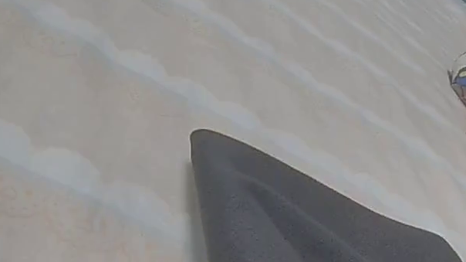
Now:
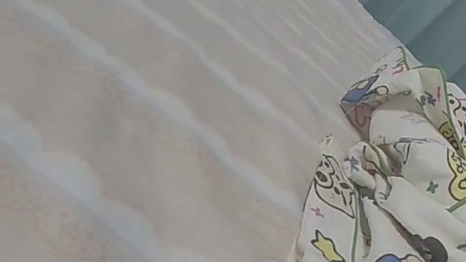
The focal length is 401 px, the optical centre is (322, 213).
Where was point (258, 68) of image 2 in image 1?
[414, 77]
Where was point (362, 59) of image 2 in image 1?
[425, 13]
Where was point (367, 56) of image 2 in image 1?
[424, 5]
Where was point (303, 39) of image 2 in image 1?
[401, 18]
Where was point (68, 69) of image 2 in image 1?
[380, 142]
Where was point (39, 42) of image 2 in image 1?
[356, 124]
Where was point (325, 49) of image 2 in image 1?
[412, 20]
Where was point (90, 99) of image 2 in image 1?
[403, 162]
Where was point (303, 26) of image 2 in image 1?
out of view
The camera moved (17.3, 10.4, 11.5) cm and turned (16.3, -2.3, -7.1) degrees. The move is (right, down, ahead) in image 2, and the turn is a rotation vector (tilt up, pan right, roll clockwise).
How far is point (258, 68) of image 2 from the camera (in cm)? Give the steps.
In image 1: (414, 77)
Lens distortion: too large to triangulate
Depth ≈ 30.4 cm
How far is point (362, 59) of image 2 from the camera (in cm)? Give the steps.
In image 1: (425, 13)
Lens distortion: too large to triangulate
Depth ≈ 58.0 cm
